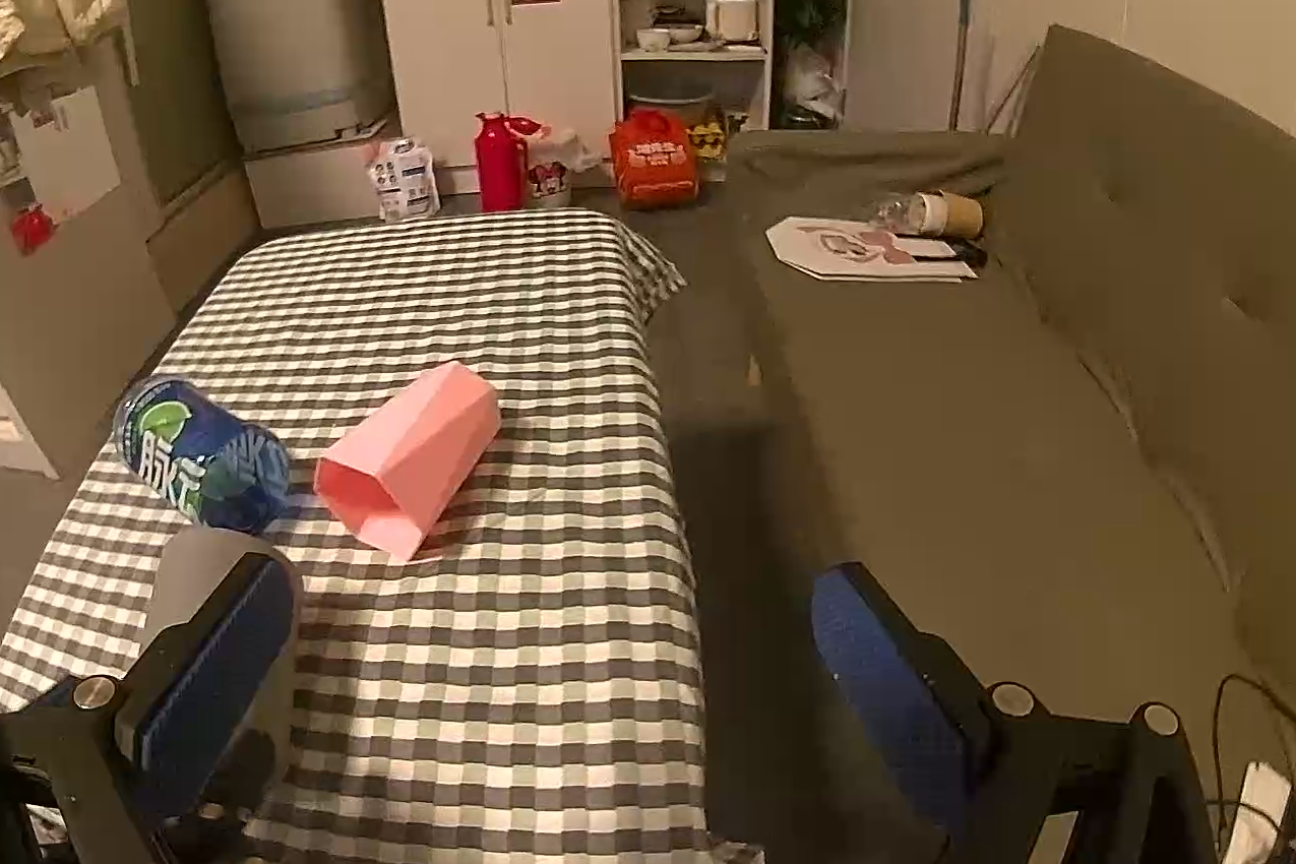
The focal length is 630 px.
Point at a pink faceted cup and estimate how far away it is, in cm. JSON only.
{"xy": [410, 455], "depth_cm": 28.4}
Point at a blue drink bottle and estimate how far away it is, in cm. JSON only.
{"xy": [201, 466], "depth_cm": 27.6}
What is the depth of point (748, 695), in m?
0.662
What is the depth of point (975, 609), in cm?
43.6
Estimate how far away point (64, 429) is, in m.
1.095
